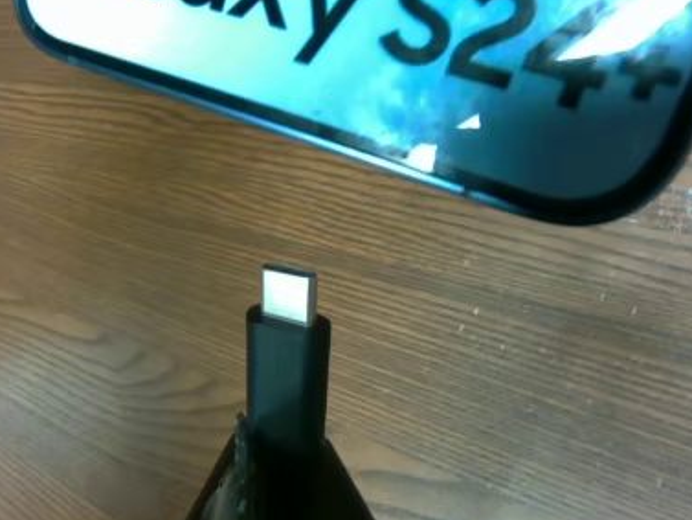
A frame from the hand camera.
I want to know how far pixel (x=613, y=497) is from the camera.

26.0 centimetres

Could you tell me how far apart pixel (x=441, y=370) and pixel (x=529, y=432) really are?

4.7 centimetres

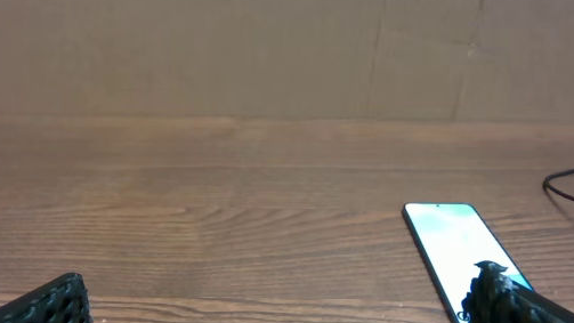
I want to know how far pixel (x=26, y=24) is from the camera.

54.5 centimetres

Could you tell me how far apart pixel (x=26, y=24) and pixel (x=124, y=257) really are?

44.5 centimetres

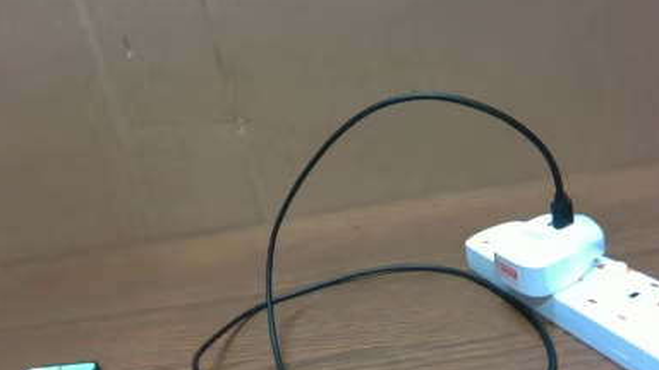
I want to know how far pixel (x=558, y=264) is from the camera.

37.0 centimetres

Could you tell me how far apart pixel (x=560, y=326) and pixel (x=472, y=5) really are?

32.5 centimetres

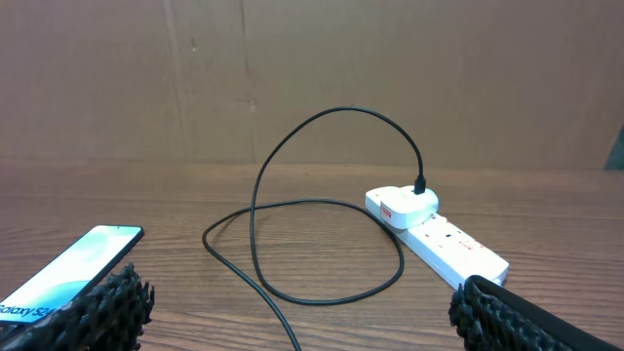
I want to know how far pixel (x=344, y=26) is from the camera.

54.0 centimetres

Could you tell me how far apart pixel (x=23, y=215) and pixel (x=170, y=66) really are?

34.2 centimetres

